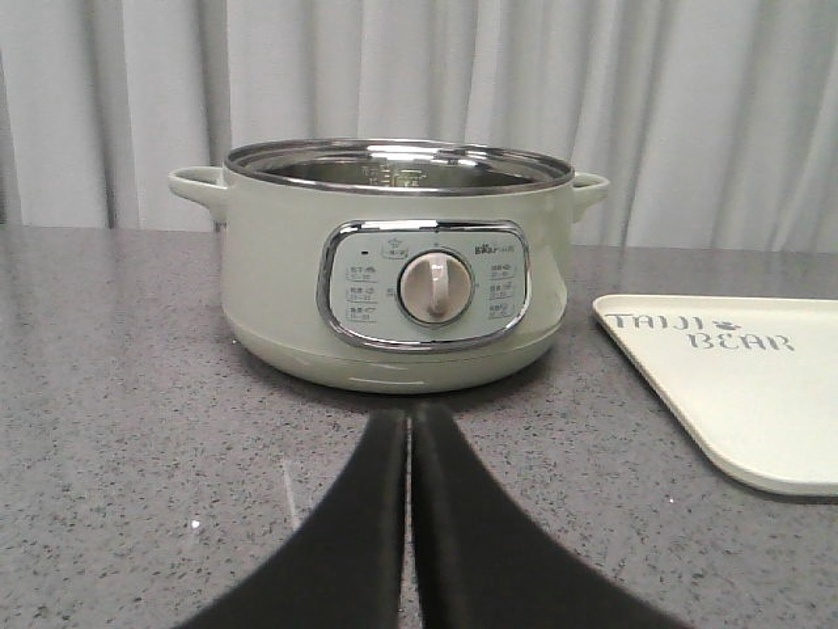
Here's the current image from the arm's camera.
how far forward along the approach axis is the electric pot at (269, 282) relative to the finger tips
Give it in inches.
10.0 inches

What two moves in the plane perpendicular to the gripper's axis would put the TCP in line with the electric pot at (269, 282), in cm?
Left: 7.6 centimetres, down: 6.7 centimetres

